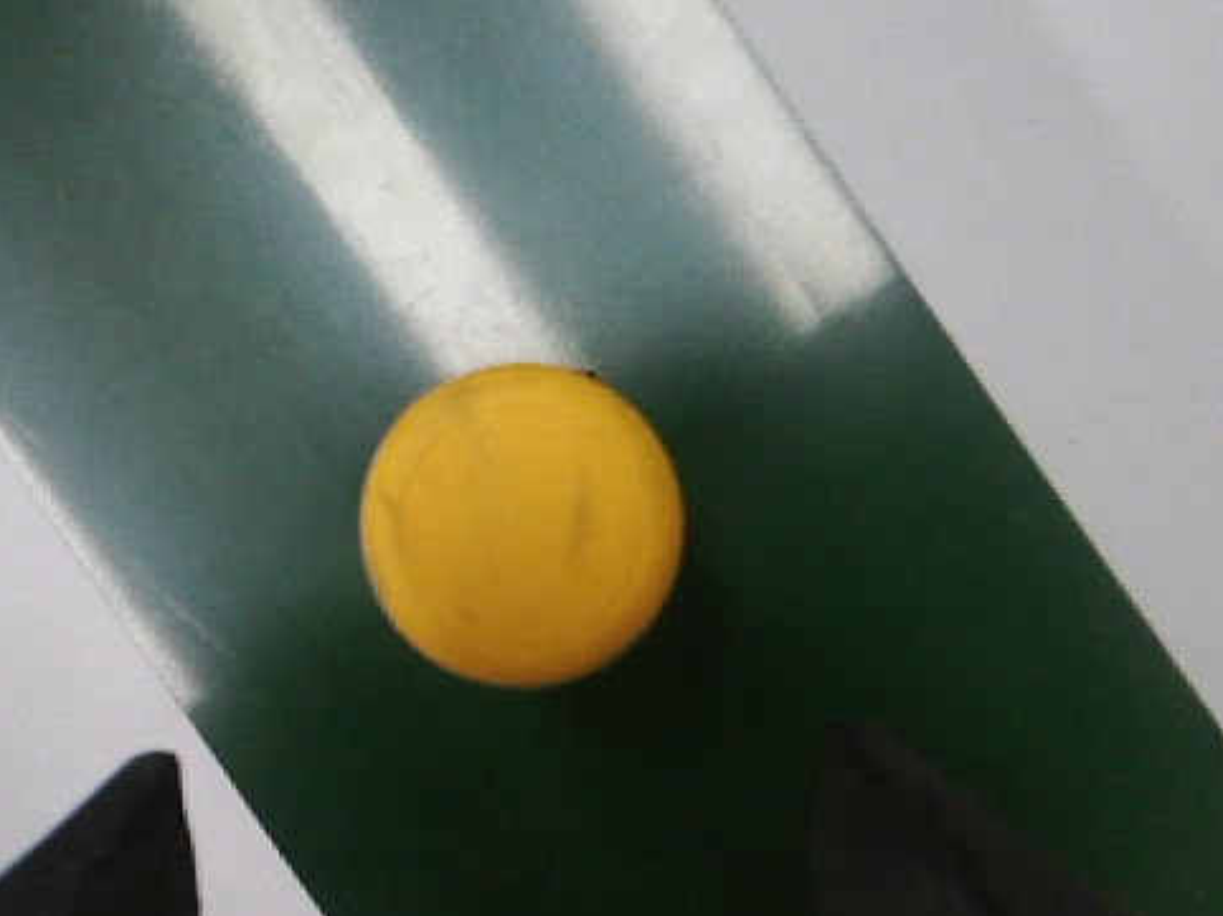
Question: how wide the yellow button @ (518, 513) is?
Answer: 1.4 inches

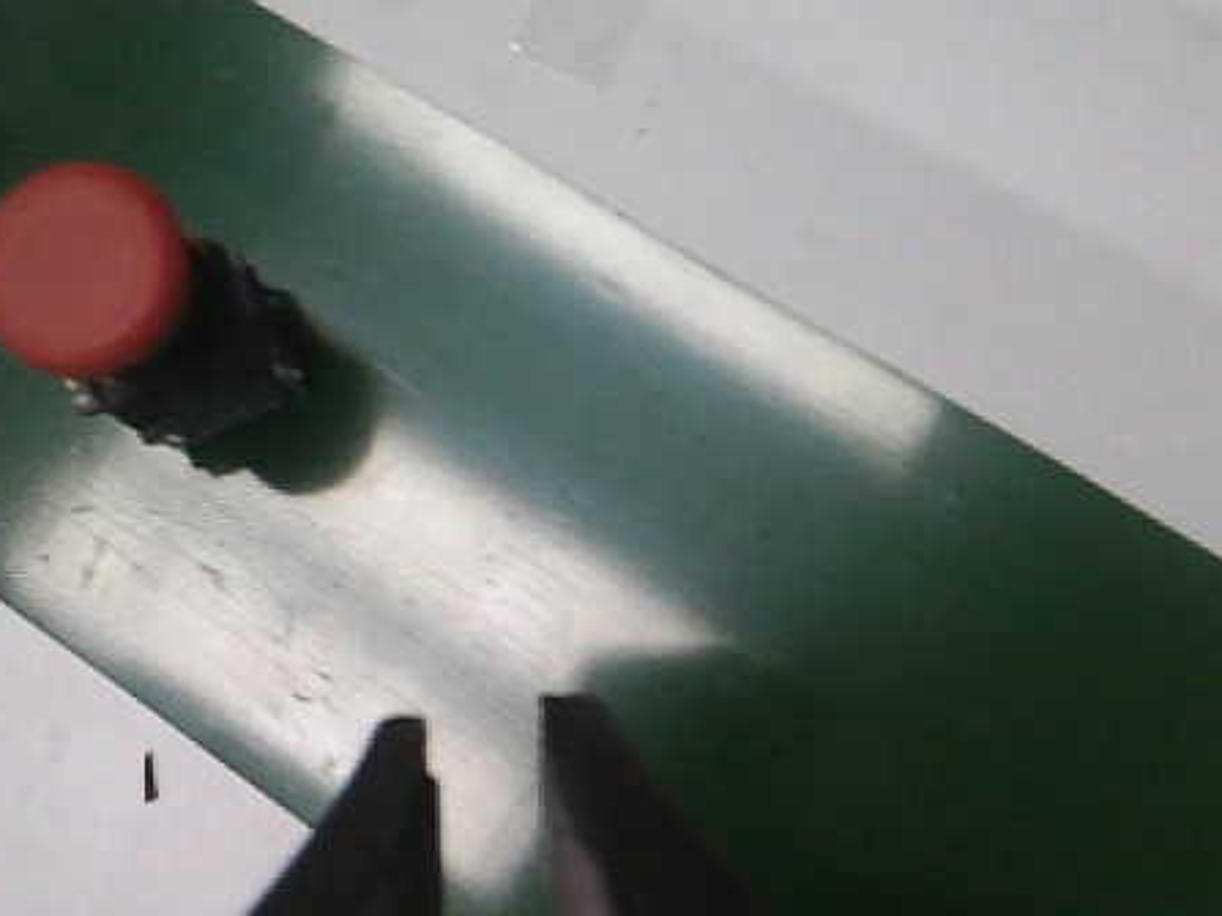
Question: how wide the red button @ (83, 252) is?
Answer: 1.4 inches

